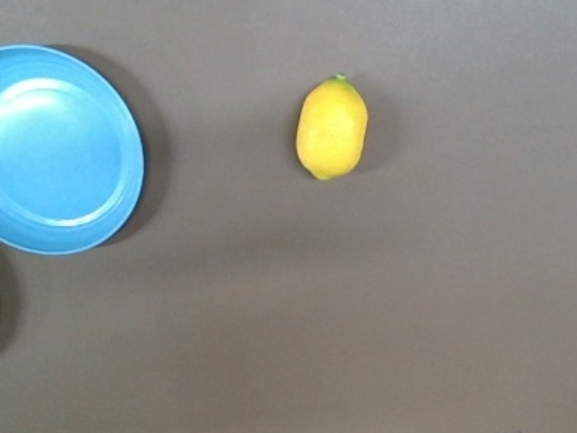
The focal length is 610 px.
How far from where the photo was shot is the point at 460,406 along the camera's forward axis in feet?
2.10

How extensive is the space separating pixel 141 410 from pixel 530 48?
553mm

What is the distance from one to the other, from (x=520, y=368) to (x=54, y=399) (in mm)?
512

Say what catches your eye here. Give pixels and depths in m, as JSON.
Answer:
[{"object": "lemon", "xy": [332, 128], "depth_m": 0.517}]

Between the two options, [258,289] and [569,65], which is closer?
[569,65]

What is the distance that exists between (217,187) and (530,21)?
0.33 meters

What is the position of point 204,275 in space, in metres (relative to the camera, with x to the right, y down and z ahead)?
(-0.084, 0.061, 0.639)

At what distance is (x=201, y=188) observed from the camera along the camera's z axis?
61.3 centimetres

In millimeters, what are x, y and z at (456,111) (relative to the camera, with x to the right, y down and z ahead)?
(156, -98, 556)

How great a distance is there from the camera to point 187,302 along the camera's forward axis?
0.65m

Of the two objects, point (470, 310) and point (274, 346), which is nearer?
point (470, 310)

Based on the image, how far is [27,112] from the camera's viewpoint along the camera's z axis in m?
0.61

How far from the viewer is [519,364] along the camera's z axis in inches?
24.32

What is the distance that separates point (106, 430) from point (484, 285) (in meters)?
0.45

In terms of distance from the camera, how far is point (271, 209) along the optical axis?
60.9 cm

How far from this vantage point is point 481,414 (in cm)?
64.1

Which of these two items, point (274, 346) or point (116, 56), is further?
point (274, 346)

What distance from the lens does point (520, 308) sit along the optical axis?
601 mm
